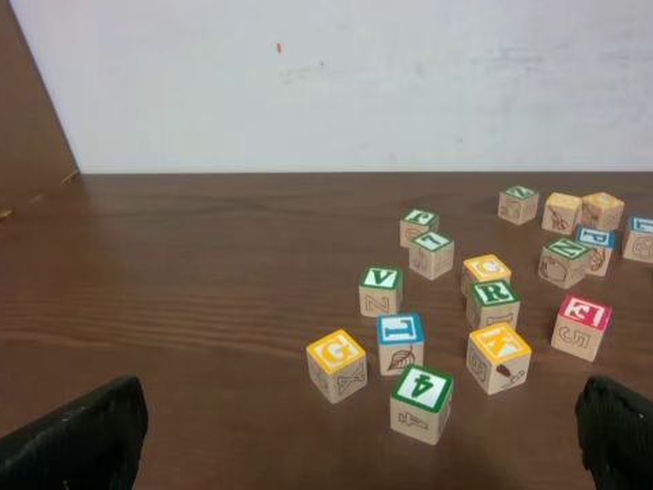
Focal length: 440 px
Input: Tell me if the spot at pixel x=510, y=438 is nearer to the camera than 20 in.
Output: yes
Input: Find the distance between the spot at pixel x=633, y=411 and the camera. Answer in inches. A rough figure will do.
Output: 3 in
Input: i need the depth for the spot at pixel x=36, y=142
Answer in inches. A rough figure will do.
Output: 25 in
